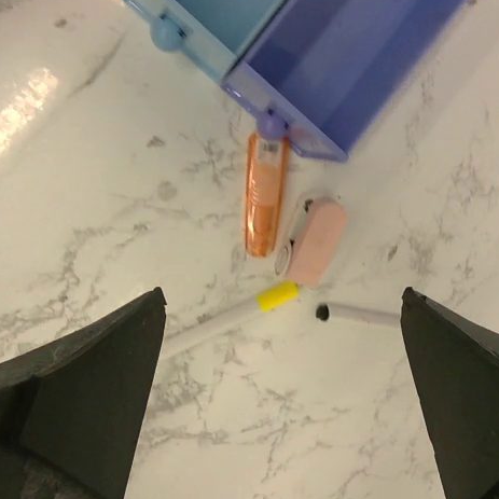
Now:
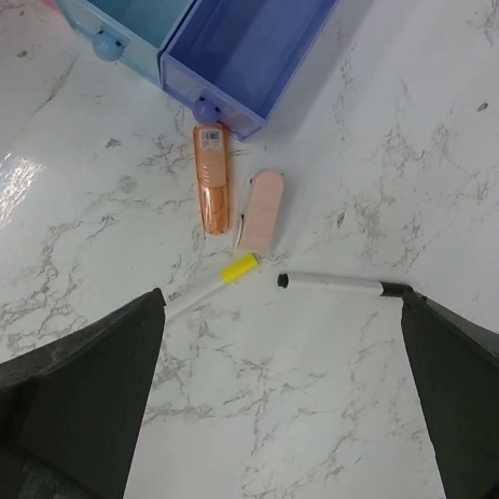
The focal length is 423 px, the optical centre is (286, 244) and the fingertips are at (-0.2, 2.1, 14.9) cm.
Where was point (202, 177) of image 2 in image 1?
[251, 193]
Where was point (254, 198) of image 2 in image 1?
[312, 231]
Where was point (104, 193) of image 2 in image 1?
[139, 198]
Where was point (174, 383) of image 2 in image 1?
[192, 407]
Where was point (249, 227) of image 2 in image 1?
[301, 260]
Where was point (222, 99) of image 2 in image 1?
[294, 117]
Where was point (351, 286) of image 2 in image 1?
[393, 325]
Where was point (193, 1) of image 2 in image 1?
[280, 5]
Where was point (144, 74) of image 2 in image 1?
[202, 66]
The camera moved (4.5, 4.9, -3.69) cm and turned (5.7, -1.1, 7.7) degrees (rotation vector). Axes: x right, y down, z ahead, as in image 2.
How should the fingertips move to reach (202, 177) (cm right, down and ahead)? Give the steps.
In image 1: (251, 193)
Lens distortion: small
Without the rotation = (251, 193) rotated by (-5.7, 1.1, -7.7) degrees = (256, 240)
Parallax in y = 240 - 177 = 63 px
Pixels from centre = 240 - 244 = -4 px
Depth = (focal length * move down - pixels from centre * move ahead) / parallax = (423 * 4.9 - (-4) * (-3.69)) / 63 = (2072.7 - 14.76) / 63 = 2057.94 / 63 = 32.7 cm
Right of the camera = (x - centre x) * depth / focal length = (202 - 286) * 32.7 / 423 = -6.5 cm
Down from the camera = (y - centre y) * depth / focal length = (177 - 244) * 32.7 / 423 = -5.2 cm
From the fingertips = (right, down, depth) - fingertips = (-6.5, -5.2, 32.7) - (-0.2, 2.1, 14.9) = (-6.3, -7.3, 17.8) cm
Would the fingertips close on that exact spot? no
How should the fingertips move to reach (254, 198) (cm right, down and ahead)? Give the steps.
In image 1: (312, 231)
Lens distortion: small
Without the rotation = (312, 231) rotated by (-5.7, 1.1, -7.7) degrees = (321, 269)
Parallax in y = 269 - 198 = 71 px
Pixels from centre = 269 - 244 = 25 px
Depth = (focal length * move down - pixels from centre * move ahead) / parallax = (423 * 4.9 - 25 * (-3.69)) / 71 = (2072.7 - (-92.25)) / 71 = 2164.95 / 71 = 30.5 cm
Right of the camera = (x - centre x) * depth / focal length = (254 - 286) * 30.5 / 423 = -2.3 cm
Down from the camera = (y - centre y) * depth / focal length = (198 - 244) * 30.5 / 423 = -3.3 cm
From the fingertips = (right, down, depth) - fingertips = (-2.3, -3.3, 30.5) - (-0.2, 2.1, 14.9) = (-2.1, -5.4, 15.6) cm
Would the fingertips close on that exact spot? no
